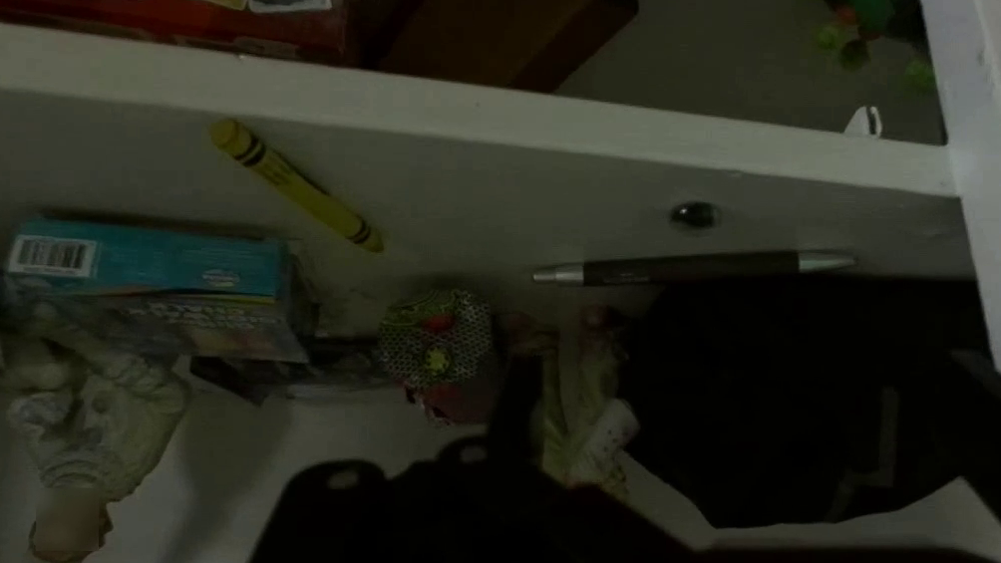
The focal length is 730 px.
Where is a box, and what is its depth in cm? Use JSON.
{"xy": [161, 259], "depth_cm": 25.7}
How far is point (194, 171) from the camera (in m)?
0.238
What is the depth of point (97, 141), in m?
0.221
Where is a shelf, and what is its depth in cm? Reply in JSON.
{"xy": [521, 189], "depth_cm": 25.4}
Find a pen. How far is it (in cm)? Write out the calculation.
Pixel: (695, 269)
Endpoints: (532, 278), (855, 258)
Size in the image = √((855 − 532)² + (278 − 258)²) = 324 px
Physical size ≈ 13.5 cm
Depth = focal length × physical size / size in the image = 730 × 13.5 / 324 = 30.4 cm
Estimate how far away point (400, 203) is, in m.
0.262
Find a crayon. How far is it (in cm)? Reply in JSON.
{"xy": [298, 185], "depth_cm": 23.7}
